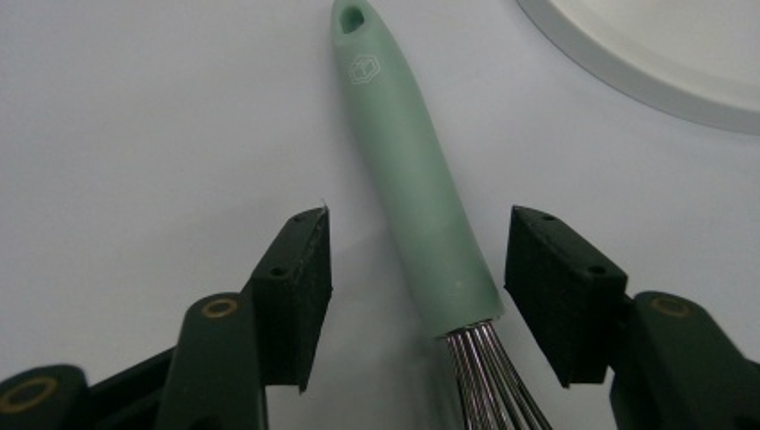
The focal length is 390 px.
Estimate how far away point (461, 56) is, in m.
0.15
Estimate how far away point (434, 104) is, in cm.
14.7
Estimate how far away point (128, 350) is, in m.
0.12
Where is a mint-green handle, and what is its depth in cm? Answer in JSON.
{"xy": [454, 292], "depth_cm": 10.1}
